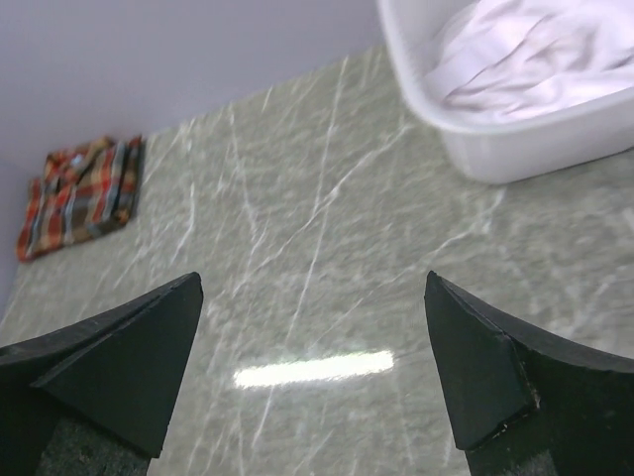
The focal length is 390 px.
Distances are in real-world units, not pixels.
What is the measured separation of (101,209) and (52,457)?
0.759 m

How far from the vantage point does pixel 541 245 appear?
1.420 feet

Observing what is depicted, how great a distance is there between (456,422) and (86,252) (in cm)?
81.4

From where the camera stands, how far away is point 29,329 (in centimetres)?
73.0

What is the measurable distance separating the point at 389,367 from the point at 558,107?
350 millimetres

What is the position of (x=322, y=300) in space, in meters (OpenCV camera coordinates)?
(-0.003, 0.085, 0.513)

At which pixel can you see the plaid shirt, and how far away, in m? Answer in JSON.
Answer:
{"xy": [79, 193], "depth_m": 0.773}

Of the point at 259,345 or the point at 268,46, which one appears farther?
the point at 268,46

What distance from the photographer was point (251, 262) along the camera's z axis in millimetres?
584

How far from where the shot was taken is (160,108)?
0.769 m

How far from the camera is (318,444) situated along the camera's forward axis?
44.3cm

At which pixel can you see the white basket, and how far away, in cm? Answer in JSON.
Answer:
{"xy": [515, 139], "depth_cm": 36.9}

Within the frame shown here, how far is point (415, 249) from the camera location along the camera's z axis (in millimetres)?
490

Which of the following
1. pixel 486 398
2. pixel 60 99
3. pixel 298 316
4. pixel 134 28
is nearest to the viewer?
pixel 486 398

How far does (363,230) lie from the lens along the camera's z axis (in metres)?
0.530

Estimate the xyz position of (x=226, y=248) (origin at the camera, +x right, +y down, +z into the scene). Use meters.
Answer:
(-0.156, 0.019, 0.615)

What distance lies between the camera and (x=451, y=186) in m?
0.504

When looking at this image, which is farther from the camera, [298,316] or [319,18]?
[319,18]

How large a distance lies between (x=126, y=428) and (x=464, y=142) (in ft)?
1.239
